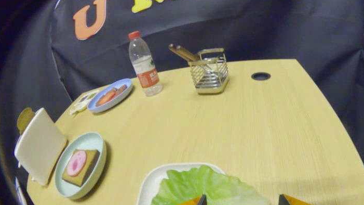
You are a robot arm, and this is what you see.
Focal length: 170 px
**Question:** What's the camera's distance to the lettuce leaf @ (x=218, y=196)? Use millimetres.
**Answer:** 173

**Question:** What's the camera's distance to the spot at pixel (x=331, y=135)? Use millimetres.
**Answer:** 195

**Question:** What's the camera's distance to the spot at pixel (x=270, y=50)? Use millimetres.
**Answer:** 633

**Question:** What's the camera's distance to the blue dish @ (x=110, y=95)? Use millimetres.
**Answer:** 605

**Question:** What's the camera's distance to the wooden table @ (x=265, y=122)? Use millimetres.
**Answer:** 280

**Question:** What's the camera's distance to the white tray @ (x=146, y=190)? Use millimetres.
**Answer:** 224

